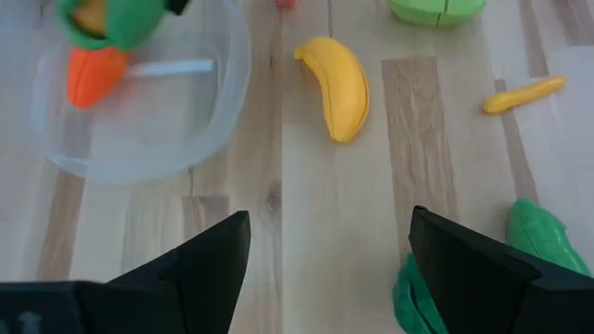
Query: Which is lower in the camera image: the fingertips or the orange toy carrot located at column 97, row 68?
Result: The fingertips
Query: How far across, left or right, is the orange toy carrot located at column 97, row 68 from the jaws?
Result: Left: 179 millimeters
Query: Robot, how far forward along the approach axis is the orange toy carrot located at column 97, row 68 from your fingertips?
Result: Approx. 164 millimeters
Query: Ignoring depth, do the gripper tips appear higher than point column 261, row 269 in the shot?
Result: Yes
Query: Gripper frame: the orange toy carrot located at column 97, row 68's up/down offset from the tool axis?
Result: Up: 51 millimeters
